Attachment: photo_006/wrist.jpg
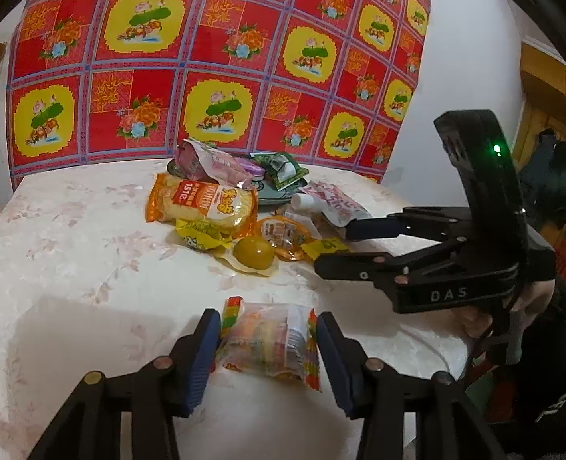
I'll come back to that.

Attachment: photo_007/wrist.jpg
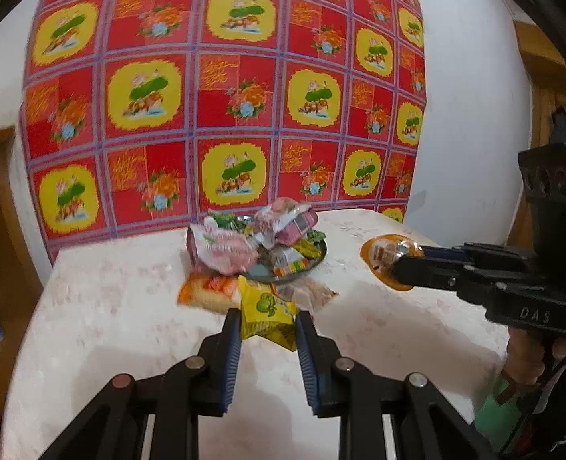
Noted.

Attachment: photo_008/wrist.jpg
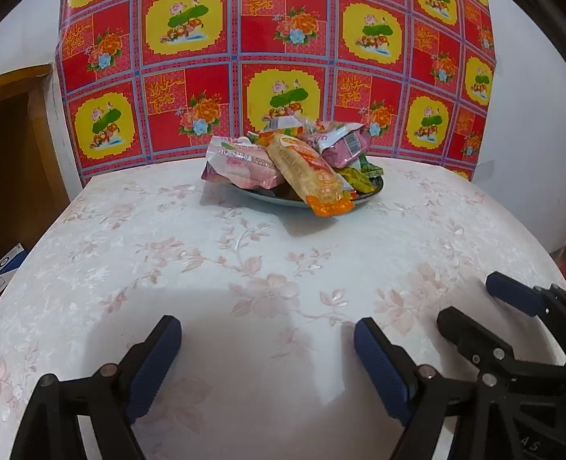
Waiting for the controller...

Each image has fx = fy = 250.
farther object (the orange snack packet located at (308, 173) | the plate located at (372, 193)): The plate.
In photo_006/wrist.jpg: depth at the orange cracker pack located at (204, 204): 185mm.
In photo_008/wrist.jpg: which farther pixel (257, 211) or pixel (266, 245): Pixel (257, 211).
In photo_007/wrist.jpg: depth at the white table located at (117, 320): 185mm.
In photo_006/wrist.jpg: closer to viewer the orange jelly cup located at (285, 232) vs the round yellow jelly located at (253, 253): The round yellow jelly.
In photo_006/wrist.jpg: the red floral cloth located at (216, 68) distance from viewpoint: 317mm.
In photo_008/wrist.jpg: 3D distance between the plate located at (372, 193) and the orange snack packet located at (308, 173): 82mm.
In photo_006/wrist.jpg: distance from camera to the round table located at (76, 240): 141mm.
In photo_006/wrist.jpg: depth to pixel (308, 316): 120mm.
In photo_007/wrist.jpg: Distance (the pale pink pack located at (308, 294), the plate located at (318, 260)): 70mm.
